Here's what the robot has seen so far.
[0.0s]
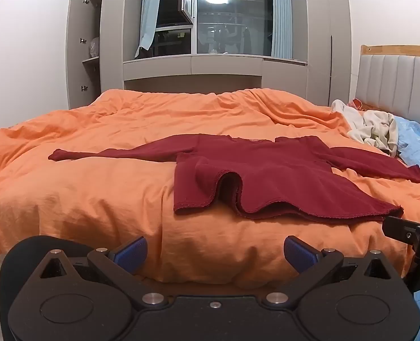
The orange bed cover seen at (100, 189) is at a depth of 27 cm.
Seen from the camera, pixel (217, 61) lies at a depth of 181 cm.
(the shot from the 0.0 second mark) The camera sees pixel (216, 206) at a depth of 25 cm.
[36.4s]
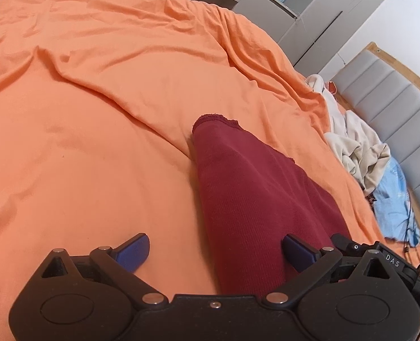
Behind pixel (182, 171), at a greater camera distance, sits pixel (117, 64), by 8 cm.
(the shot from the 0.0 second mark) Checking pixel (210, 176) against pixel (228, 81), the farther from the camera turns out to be pixel (228, 81).
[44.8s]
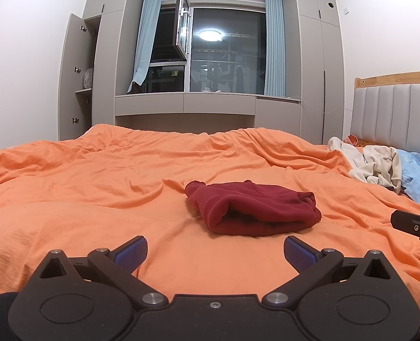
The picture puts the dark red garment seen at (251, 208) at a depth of 30 cm.
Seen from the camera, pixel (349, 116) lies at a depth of 180 cm.
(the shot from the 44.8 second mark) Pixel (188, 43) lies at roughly 237 cm from the camera.
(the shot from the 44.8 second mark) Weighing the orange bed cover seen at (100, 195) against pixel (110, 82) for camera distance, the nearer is the orange bed cover seen at (100, 195).
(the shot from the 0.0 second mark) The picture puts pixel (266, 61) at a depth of 179 cm.
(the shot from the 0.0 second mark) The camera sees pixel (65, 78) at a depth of 162 cm.
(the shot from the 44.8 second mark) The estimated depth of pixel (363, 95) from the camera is 126 cm.
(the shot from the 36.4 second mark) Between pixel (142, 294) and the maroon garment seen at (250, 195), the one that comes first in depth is pixel (142, 294).
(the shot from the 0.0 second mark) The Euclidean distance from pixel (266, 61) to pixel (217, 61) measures 46 cm.
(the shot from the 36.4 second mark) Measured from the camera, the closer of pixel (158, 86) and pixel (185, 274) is pixel (185, 274).
